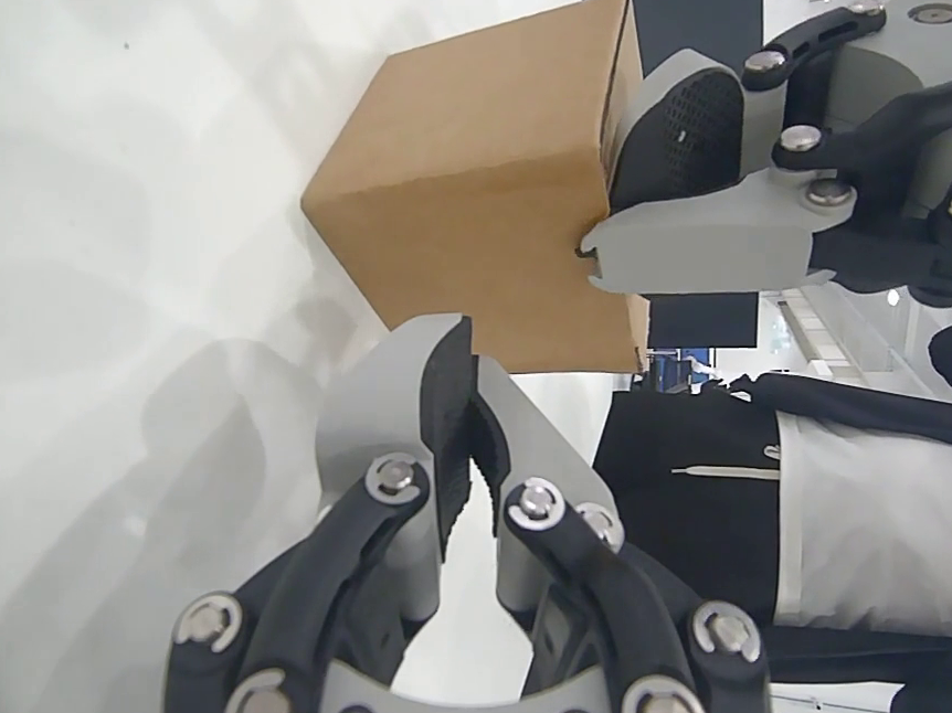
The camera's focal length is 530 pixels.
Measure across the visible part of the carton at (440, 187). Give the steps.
Real size ≈ 8.5 cm
Endpoints: (304, 191), (606, 183)
Size in the image = √((606 − 304)² + (191 − 183)²) = 302 px
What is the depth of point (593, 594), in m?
0.072
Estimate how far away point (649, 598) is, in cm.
7.0
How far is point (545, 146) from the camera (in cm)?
12.6
